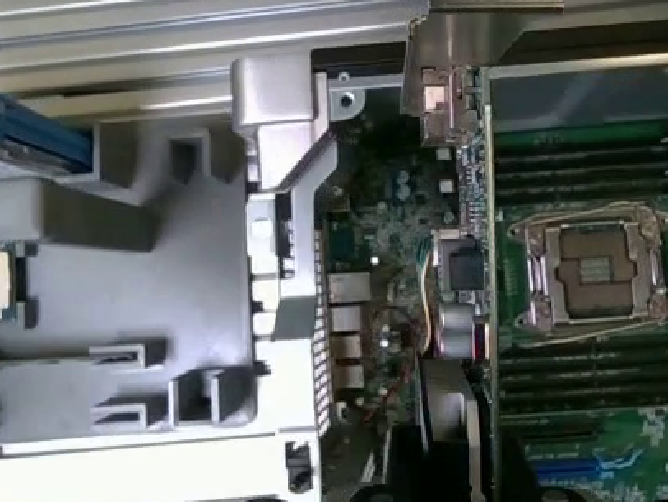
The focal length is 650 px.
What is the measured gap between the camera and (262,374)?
1.438 feet

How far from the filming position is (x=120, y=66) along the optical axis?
1.514ft

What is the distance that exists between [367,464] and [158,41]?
1.028ft

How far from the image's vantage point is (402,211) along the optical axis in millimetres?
408

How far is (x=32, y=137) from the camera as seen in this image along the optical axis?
14.22 inches

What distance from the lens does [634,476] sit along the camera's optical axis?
378 mm

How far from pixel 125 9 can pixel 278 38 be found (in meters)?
0.11

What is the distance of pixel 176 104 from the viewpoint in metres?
0.45

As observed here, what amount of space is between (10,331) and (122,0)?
0.24 meters

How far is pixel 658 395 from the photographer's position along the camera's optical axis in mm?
371

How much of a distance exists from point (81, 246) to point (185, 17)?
0.19 metres

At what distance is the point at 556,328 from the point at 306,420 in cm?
19.4

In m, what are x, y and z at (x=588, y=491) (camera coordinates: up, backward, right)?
(-0.144, -0.382, 0.152)

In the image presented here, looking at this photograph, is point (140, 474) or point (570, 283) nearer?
point (570, 283)

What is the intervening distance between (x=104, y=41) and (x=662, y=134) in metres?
0.38

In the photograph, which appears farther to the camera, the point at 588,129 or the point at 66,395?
the point at 66,395

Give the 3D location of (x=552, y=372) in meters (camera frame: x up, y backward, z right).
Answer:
(-0.074, -0.386, 0.132)

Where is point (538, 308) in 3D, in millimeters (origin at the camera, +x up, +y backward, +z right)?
(-35, -387, 125)

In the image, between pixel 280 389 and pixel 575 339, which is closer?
pixel 280 389

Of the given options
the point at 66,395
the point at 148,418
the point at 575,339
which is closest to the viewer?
the point at 575,339

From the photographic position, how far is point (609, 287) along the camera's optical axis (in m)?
0.38

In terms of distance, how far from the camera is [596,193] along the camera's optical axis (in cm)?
38.7

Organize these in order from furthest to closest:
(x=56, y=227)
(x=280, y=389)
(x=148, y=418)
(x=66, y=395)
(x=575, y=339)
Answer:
1. (x=66, y=395)
2. (x=148, y=418)
3. (x=575, y=339)
4. (x=56, y=227)
5. (x=280, y=389)
